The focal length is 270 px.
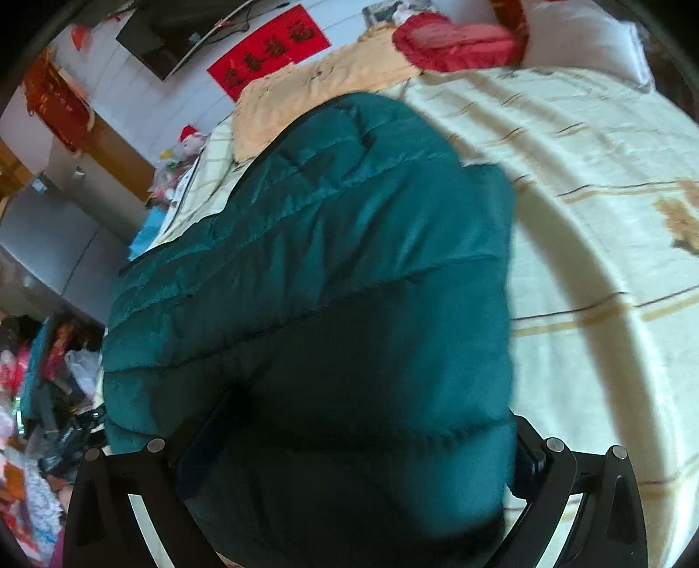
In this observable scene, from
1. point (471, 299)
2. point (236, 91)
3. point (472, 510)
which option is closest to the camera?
point (472, 510)

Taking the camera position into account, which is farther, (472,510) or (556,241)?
(556,241)

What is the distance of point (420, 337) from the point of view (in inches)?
3.19

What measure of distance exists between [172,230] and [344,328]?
0.85 meters

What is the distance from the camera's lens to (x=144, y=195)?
1220 mm

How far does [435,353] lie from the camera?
0.08m

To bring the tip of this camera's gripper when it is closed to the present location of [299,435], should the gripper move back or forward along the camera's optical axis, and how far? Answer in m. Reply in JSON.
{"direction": "back", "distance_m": 0.040}

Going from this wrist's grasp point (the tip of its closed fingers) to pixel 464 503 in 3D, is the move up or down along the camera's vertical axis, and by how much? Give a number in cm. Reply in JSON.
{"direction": "down", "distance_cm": 1.9}

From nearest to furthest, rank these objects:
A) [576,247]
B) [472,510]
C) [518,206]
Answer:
[472,510]
[576,247]
[518,206]

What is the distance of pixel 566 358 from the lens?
0.10 meters

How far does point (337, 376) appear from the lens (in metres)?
0.09

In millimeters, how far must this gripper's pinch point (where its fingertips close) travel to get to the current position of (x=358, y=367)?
47

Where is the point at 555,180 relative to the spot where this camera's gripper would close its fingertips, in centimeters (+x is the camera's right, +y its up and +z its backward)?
(15.2, 13.5, -1.4)

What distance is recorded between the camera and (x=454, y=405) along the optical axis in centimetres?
7.2

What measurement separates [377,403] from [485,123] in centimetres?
29.2

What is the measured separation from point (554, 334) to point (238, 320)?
6.17 inches

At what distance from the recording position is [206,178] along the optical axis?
2.514 ft

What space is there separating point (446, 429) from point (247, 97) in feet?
3.62

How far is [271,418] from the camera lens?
3.82 inches

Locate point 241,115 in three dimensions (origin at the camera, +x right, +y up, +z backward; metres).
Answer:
(-0.393, 0.692, -0.712)

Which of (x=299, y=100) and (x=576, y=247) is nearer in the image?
(x=576, y=247)

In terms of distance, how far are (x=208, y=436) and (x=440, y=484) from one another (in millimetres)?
77

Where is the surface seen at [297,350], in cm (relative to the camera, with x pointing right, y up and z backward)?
(-2.1, -1.5, -10.1)

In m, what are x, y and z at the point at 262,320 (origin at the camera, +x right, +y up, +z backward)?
(-0.039, -0.005, -0.112)

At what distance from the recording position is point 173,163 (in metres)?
0.89

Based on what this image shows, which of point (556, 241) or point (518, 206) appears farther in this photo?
point (518, 206)

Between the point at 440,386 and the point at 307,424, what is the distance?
0.157ft
